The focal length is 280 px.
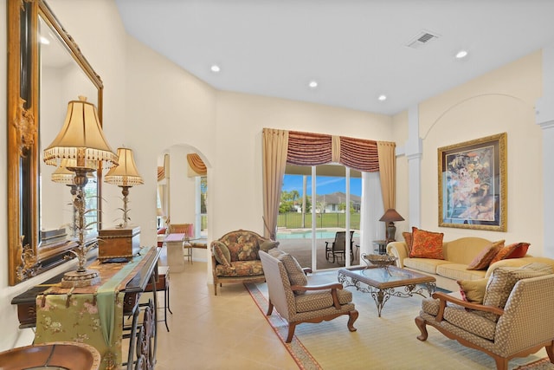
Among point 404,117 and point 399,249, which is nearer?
point 399,249

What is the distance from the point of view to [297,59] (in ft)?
14.3

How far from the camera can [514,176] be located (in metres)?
4.29

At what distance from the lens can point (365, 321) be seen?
3557 mm

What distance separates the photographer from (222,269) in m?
4.53

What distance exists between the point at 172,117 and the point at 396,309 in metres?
4.41

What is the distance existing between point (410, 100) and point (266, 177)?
3430mm

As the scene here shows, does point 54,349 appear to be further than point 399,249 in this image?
No

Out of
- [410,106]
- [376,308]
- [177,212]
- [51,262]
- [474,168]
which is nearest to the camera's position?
[51,262]

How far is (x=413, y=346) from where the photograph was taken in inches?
115

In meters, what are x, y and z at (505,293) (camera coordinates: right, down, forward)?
(1.91, 0.91, 2.37)

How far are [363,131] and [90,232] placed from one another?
5713 millimetres

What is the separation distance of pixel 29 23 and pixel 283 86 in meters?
4.10

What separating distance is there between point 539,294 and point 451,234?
10.1 feet

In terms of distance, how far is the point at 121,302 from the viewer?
1476 mm

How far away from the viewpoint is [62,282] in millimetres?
1529

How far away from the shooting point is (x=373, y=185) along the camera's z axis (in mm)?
6754

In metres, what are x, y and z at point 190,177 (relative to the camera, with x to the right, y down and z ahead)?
(-2.41, -0.22, 7.92)

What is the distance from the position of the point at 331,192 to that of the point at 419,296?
2.82 meters

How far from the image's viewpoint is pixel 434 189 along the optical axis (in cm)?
560

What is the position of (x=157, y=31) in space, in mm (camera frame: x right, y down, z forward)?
(-1591, -2048, 3785)

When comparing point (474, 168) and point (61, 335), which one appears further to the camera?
point (474, 168)

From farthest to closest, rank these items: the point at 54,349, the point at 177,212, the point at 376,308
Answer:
the point at 177,212 > the point at 376,308 > the point at 54,349
